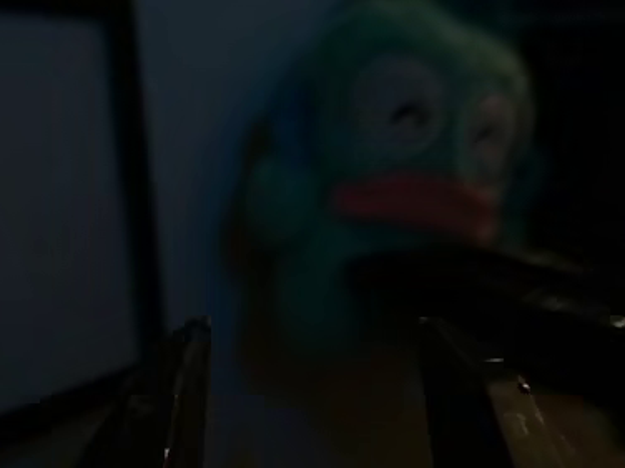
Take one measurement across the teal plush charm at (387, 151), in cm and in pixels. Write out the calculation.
Actual size ≈ 8.4 cm
Edge pixels: (254, 243), (519, 61)
Size in the image = √((519 - 254)² + (243 - 61)²) = 321 px
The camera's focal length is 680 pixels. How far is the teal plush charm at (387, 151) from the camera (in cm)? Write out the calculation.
Depth = focal length × actual size / size in the image = 680 × 8.4 / 321 = 17.8 cm
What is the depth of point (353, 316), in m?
0.183
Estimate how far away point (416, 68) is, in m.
0.168
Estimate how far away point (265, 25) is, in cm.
17.7
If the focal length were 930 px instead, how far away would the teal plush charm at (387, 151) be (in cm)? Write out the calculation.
Depth = focal length × actual size / size in the image = 930 × 8.4 / 321 = 24.3 cm
